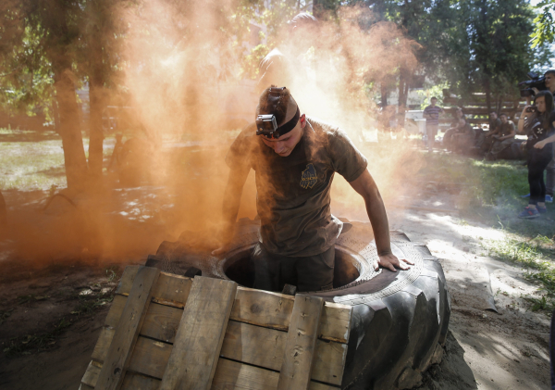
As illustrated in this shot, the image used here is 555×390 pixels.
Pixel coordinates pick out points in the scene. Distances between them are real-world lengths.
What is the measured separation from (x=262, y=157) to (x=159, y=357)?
55.9 inches

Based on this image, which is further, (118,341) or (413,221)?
(413,221)

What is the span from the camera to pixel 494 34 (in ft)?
49.3

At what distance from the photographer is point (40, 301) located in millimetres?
3072

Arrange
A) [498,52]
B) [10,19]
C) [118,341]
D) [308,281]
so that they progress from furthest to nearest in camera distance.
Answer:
[498,52] > [10,19] > [308,281] > [118,341]

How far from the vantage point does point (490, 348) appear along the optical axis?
2.44 m

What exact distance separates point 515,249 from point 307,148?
3.59 metres

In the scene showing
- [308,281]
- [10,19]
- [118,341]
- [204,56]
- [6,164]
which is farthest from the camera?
[6,164]

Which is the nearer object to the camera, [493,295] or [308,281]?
[308,281]

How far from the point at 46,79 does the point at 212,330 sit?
25.6 feet

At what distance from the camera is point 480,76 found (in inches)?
609

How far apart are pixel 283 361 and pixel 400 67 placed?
15.9 meters

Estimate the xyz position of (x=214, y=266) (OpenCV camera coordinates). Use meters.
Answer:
(-0.48, 0.54, 2.47)

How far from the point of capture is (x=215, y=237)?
112 inches

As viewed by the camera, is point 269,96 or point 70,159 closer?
point 269,96

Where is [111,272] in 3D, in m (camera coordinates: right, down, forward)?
(-1.86, 0.87, 3.67)

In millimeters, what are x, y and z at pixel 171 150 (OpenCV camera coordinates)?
(-3941, -1652, 12172)

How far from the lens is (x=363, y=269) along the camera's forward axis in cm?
256

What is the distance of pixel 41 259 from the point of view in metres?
3.96

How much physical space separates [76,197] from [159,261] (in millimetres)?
4779

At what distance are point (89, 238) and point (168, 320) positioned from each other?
3546mm

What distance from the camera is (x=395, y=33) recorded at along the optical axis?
13.7 metres

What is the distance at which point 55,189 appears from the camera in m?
7.00
